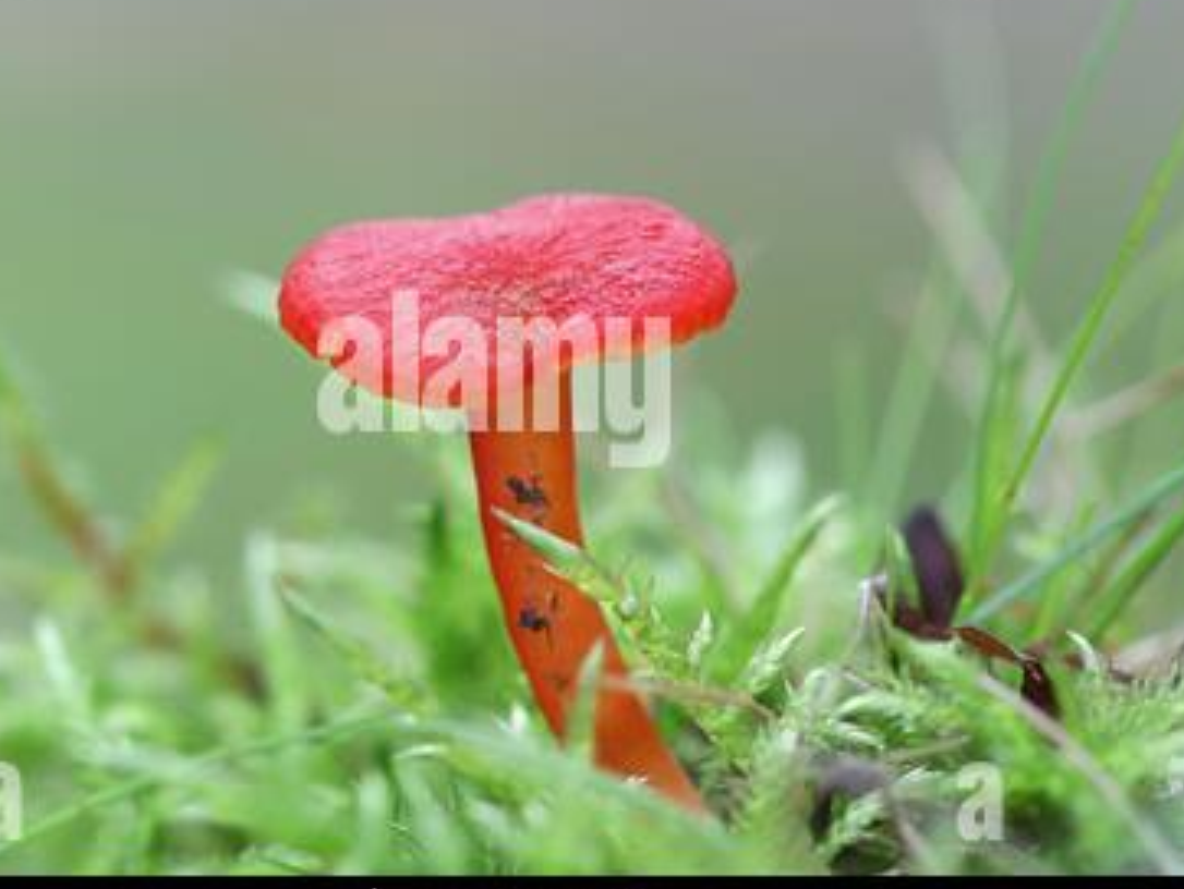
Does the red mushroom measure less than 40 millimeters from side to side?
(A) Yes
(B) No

A

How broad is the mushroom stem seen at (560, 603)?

6 millimeters.

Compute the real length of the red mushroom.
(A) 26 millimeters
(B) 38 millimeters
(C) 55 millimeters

B

